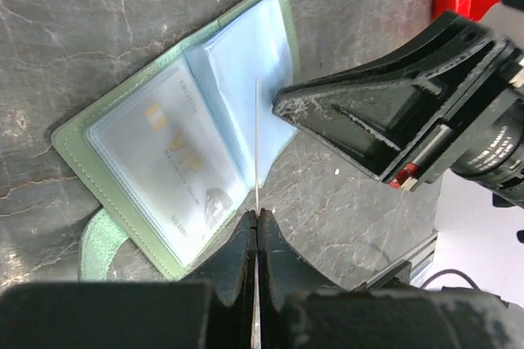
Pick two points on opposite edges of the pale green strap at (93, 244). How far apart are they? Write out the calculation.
Real span: about 1.8 cm
Edge pixels: (81, 238), (114, 256)
Span in the image = sqrt((114 - 81)^2 + (256 - 238)^2) = 38 px
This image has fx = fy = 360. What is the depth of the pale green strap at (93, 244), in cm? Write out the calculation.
Depth = focal length * real span / span in the image = 360 * 1.8 / 38 = 17.1 cm
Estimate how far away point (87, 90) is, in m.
0.150
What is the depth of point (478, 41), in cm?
18.0
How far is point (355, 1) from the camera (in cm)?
30.8
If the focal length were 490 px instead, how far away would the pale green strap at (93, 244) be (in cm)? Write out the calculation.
Depth = focal length * real span / span in the image = 490 * 1.8 / 38 = 23.2 cm
